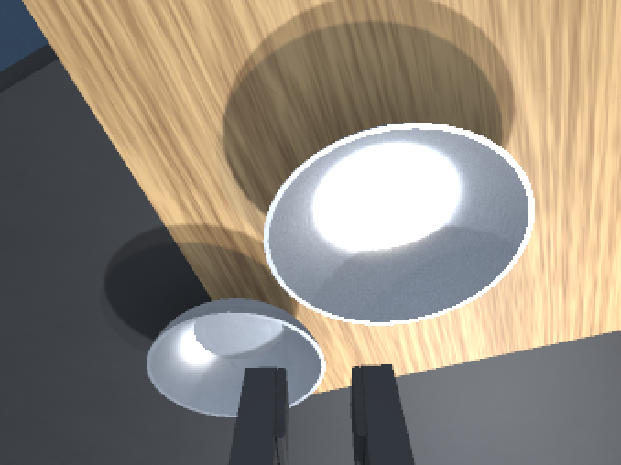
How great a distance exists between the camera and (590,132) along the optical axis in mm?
354

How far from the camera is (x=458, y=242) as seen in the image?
39.1 centimetres

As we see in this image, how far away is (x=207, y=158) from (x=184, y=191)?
2.9cm

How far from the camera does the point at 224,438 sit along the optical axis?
22.17 inches

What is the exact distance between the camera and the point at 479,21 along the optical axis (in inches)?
12.08

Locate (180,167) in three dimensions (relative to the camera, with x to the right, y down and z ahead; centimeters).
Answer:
(-7.5, -3.7, 35.7)

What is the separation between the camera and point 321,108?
0.34m

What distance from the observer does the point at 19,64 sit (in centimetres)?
33.3

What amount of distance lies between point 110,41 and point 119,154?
0.07m

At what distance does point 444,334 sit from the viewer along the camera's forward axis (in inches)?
18.59

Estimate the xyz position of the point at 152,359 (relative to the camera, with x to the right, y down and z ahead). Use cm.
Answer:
(-10.9, 8.8, 42.1)

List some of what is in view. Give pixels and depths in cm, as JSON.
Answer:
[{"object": "bowl", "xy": [398, 224], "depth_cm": 38.9}]

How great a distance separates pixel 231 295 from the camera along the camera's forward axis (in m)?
0.43
